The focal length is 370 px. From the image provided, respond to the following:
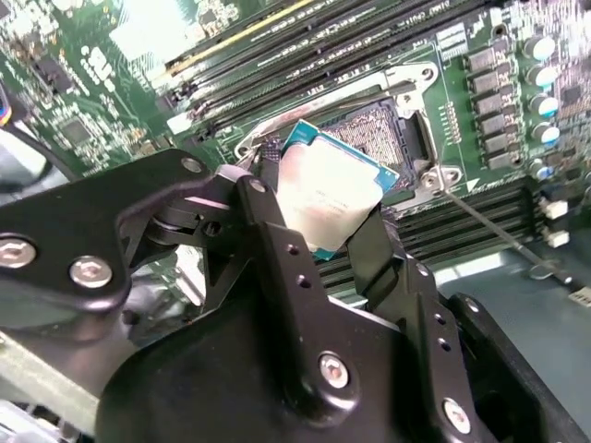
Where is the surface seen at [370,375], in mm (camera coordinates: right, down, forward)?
(15, 31, 73)

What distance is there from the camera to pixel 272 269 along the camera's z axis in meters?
0.08

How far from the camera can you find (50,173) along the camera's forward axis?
0.21 metres

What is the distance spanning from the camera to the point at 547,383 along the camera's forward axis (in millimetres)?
158

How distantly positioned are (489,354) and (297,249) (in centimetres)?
6.0

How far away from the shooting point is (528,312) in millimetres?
186

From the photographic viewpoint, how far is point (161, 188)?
0.09 meters

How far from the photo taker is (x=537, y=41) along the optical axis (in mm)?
149

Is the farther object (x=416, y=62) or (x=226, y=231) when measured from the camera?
(x=416, y=62)

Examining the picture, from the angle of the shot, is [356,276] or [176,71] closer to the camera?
[356,276]

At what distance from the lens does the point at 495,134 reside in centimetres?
17.3

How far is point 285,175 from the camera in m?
0.14

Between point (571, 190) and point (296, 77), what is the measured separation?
0.16 m

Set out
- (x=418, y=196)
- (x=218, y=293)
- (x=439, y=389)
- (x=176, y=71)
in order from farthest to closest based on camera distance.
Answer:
(x=418, y=196) → (x=176, y=71) → (x=218, y=293) → (x=439, y=389)

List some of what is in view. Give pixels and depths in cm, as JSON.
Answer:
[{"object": "green motherboard", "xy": [82, 110], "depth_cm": 17.9}, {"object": "cpu", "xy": [324, 190], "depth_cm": 14.3}]

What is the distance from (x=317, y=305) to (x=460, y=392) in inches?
1.31

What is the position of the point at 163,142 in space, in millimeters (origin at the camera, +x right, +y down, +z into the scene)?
(-66, -39, 187)

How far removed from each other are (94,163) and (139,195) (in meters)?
0.14
